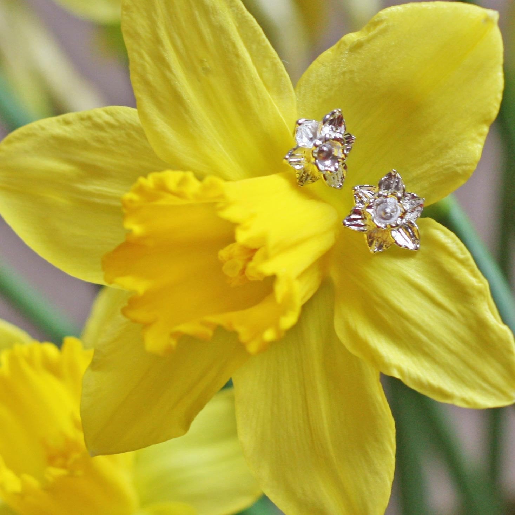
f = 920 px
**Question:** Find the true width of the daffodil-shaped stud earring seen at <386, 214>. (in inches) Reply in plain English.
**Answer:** Somewhere near 0.4 inches.

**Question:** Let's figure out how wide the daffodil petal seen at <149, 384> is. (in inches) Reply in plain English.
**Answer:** The daffodil petal seen at <149, 384>: about 0.9 inches.

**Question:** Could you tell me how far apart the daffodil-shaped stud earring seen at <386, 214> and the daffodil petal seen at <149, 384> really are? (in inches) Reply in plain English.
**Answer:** They're about 1.7 inches apart.

